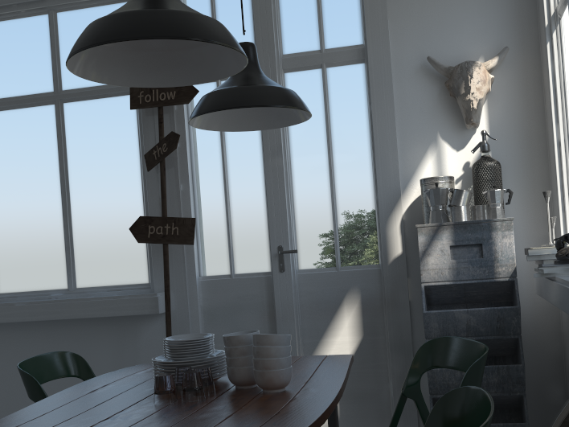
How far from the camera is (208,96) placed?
362 centimetres

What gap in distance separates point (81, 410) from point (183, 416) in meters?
0.45

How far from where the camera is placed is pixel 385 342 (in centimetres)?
450

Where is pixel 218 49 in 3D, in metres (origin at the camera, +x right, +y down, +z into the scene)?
(-0.26, -0.64, 2.83)

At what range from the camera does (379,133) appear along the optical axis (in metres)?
4.51

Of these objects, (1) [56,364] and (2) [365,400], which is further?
(2) [365,400]

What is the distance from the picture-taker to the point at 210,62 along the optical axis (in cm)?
290

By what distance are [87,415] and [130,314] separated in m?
2.31

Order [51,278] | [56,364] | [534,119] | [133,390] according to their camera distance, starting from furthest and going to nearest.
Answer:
1. [51,278]
2. [534,119]
3. [56,364]
4. [133,390]

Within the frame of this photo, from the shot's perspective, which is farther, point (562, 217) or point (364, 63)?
point (364, 63)

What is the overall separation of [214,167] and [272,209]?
0.52 m

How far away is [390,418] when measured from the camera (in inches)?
176

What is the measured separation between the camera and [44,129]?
5.15 meters

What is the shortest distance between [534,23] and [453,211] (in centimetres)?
131

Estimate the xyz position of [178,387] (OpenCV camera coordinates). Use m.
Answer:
(-2.78, 4.53, 18.50)

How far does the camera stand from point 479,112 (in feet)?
14.0

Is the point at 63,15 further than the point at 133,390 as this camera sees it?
Yes

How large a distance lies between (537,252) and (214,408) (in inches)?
77.3

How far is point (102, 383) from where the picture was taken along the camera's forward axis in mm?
3003

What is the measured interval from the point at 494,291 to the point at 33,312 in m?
3.04

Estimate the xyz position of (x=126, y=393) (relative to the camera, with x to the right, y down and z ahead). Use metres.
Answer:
(-0.61, 0.70, 2.75)

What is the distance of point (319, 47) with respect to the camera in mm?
4700

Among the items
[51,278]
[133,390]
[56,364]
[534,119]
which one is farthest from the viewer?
[51,278]
